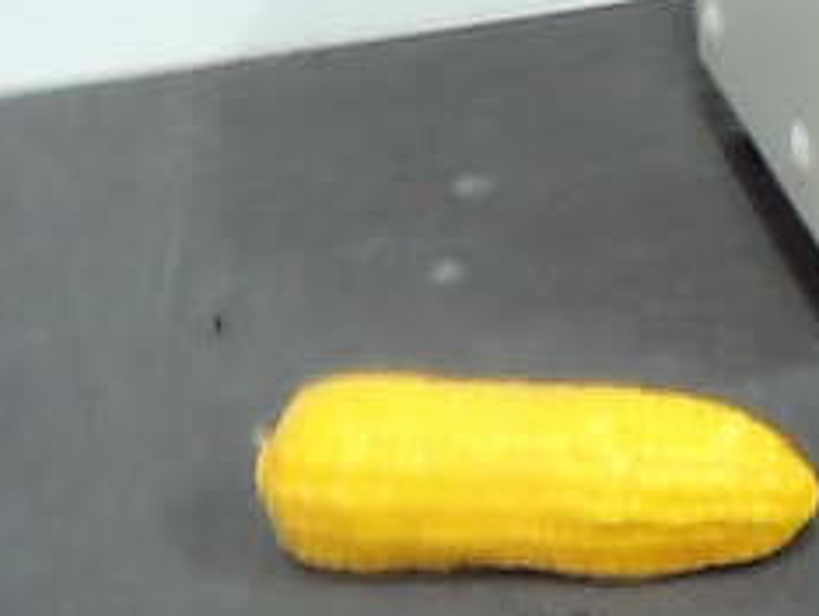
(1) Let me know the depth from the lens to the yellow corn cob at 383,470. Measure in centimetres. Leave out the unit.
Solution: 37.3
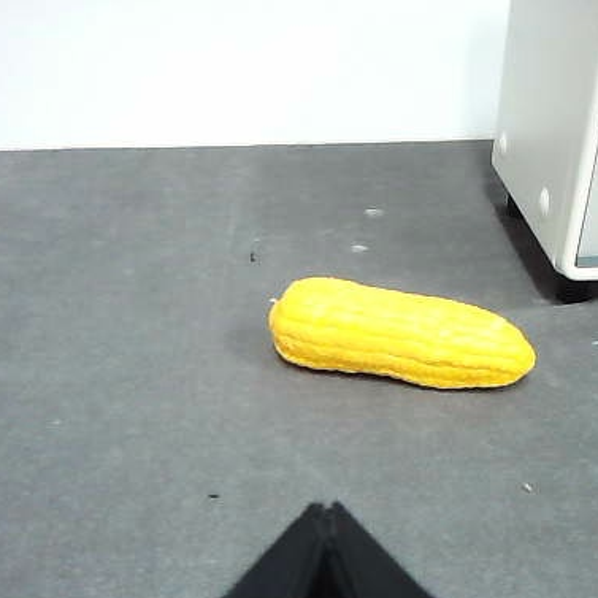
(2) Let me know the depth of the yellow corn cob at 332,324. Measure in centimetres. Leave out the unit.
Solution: 35.8
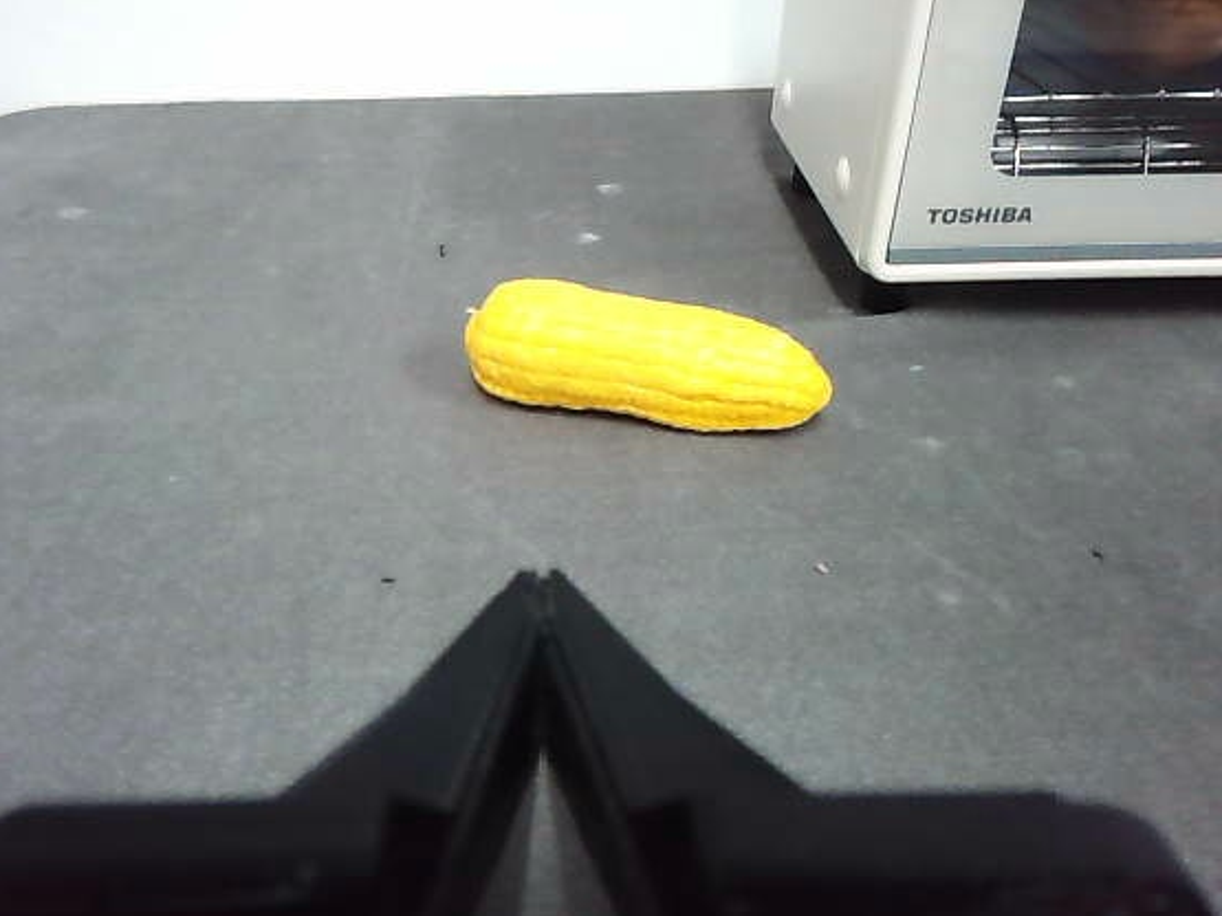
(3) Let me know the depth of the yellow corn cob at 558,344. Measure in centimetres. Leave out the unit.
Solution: 36.0
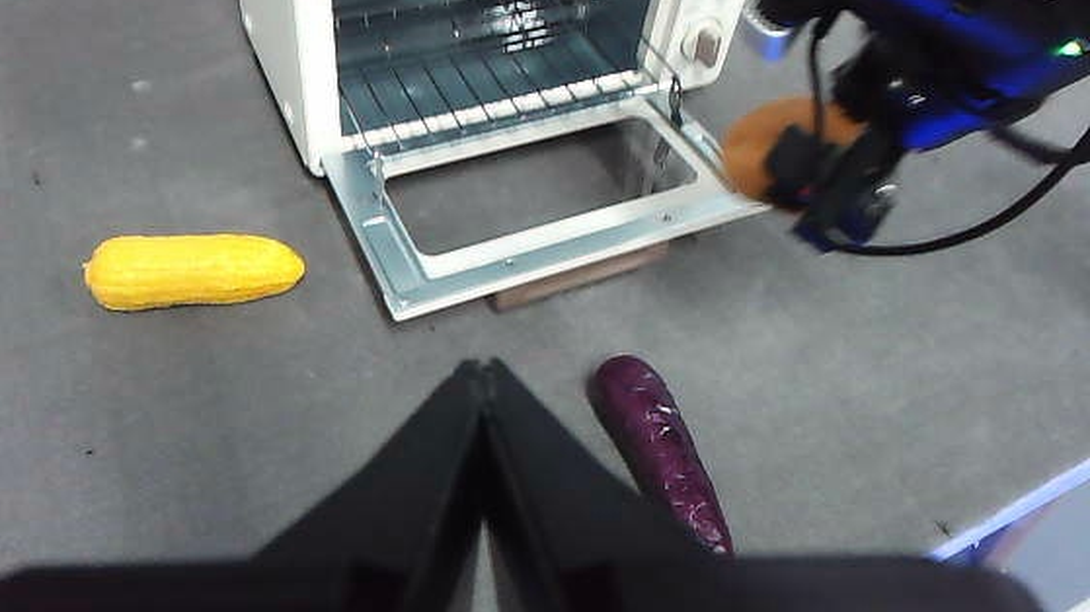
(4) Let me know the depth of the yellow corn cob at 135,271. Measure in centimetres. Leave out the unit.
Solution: 56.3
